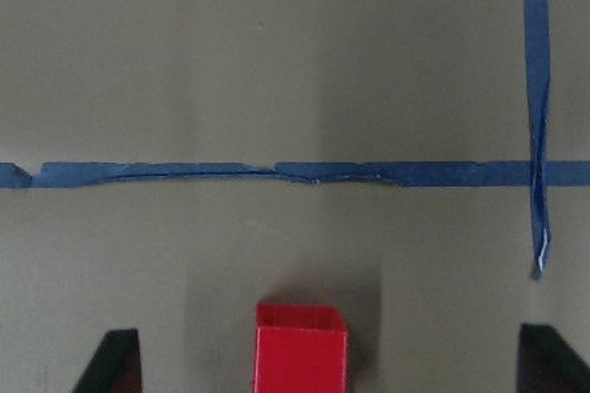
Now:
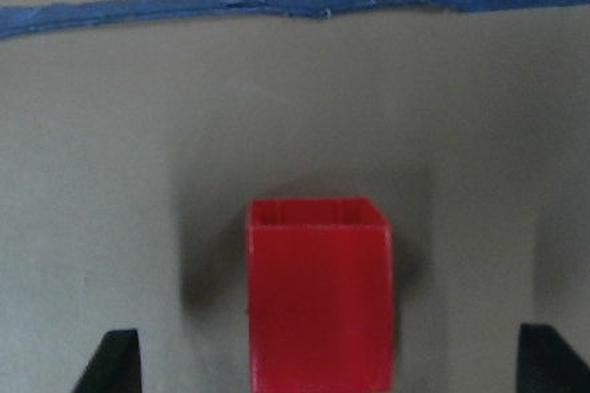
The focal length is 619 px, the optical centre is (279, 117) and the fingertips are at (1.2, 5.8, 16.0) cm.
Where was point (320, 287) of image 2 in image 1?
[300, 371]
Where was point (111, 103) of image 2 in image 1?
[168, 230]
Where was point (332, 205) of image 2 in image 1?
[311, 312]
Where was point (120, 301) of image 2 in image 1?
[161, 370]
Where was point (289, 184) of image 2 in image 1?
[283, 292]
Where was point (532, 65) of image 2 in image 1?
[450, 224]
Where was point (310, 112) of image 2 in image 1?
[301, 245]
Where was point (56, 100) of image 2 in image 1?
[131, 226]
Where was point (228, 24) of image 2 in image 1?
[250, 184]
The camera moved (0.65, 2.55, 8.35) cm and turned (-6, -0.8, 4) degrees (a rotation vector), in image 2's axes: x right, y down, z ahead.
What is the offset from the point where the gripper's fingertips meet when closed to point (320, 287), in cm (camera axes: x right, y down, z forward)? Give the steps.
Match in image 1: (300, 371)
Lens distortion: small
Corrected for the turn = (300, 371) rotated by (6, 0.8, -4) degrees = (323, 296)
Shift in y = 296 - 287 = 9 px, too small to triangulate
Estimated depth ≈ 13.2 cm
Right of the camera = (x - centre x) · depth / focal length = (320 - 279) · 13.2 / 619 = 0.9 cm
Down from the camera = (y - centre y) · depth / focal length = (287 - 117) · 13.2 / 619 = 3.6 cm
From the fingertips = (right, down, depth) - fingertips = (0.9, 3.6, 13.2) - (1.2, 5.8, 16.0) = (-0.3, -2.2, -2.8) cm
Between the fingers? no
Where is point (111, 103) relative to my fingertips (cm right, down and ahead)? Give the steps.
Match in image 1: (168, 230)
Lens distortion: small
Corrected for the turn = (168, 230) rotated by (6, 0.8, -4) degrees = (184, 171)
Shift in x = 184 - 111 = 73 px
Pixels from centre = 184 - 279 = -95 px
Depth = (focal length · move right - pixels from centre · move ahead) / shift = (619 · 0.65 - (-95) · 8.35) / 73 = (402.35 - (-793.25)) / 73 = 1195.6 / 73 = 16.4 cm
Right of the camera = (x - centre x) · depth / focal length = (111 - 279) · 16.4 / 619 = -4.5 cm
Down from the camera = (y - centre y) · depth / focal length = (103 - 117) · 16.4 / 619 = -0.4 cm
From the fingertips = (right, down, depth) - fingertips = (-4.5, -0.4, 16.4) - (1.2, 5.8, 16.0) = (-5.7, -6.2, 0.4) cm
Between the fingers? no
